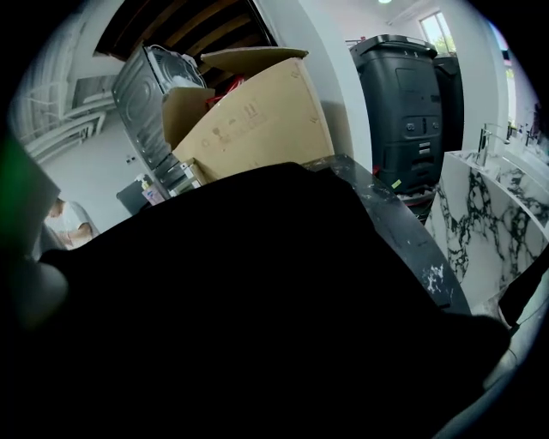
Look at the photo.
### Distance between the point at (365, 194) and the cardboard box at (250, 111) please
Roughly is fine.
340 millimeters

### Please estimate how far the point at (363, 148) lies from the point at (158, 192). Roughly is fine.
966 millimeters

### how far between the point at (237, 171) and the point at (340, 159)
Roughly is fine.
333 millimeters

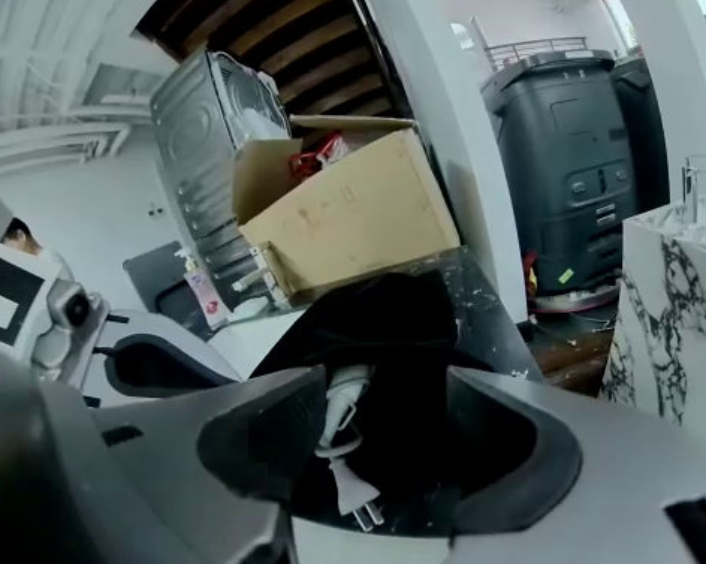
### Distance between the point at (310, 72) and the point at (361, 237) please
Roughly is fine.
1858 millimeters

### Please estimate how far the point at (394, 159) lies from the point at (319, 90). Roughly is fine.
1863 millimeters

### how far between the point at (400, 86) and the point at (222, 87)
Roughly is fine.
1674 millimeters

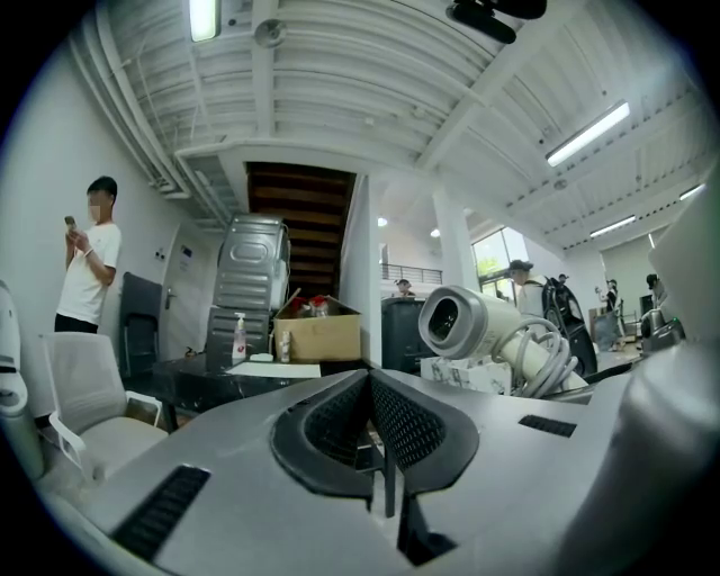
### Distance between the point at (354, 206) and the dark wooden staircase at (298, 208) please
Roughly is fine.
747 millimeters

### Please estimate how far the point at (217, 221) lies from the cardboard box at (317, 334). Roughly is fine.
2788 millimeters

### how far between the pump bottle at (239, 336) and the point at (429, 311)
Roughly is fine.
1034 millimeters

